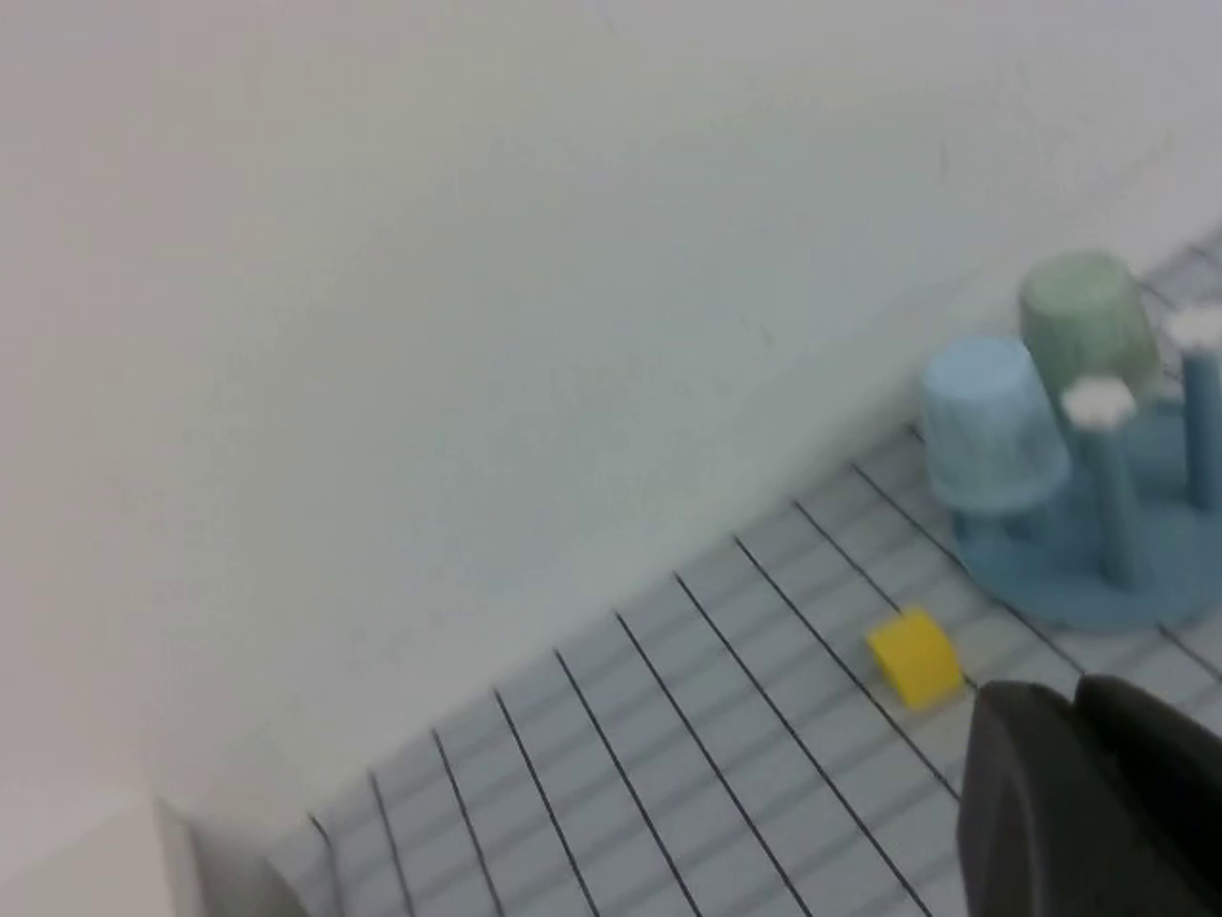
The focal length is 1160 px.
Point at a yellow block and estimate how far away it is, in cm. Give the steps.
Position in the image: (917, 658)
Edge pixels: (893, 617), (941, 702)
Size in pixels = √((941 − 893)² + (702 − 617)²) = 98 px
Real size ≈ 5.1 cm
Depth = focal length × real size ÷ size in pixels = 1160 × 5.1 ÷ 98 = 60.4 cm
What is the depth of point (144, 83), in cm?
51.7
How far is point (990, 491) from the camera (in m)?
0.639
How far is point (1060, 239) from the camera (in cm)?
79.3
